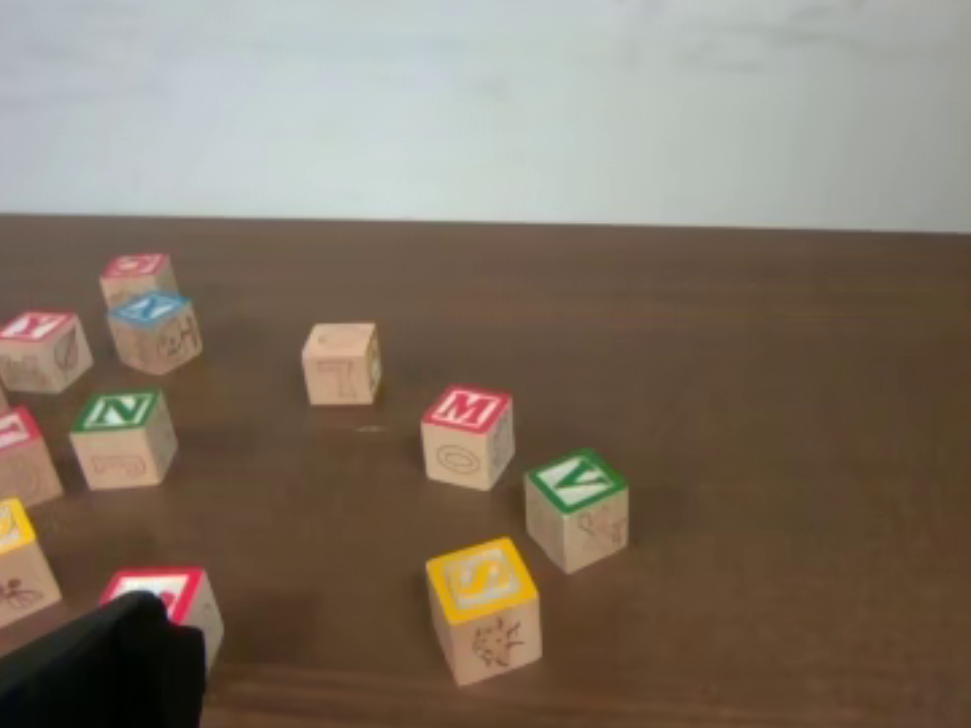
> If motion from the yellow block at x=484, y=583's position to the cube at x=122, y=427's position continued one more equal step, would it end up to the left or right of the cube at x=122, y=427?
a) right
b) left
b
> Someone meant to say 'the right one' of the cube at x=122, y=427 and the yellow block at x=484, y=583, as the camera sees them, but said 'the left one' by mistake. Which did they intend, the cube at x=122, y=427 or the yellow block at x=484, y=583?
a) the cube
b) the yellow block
b
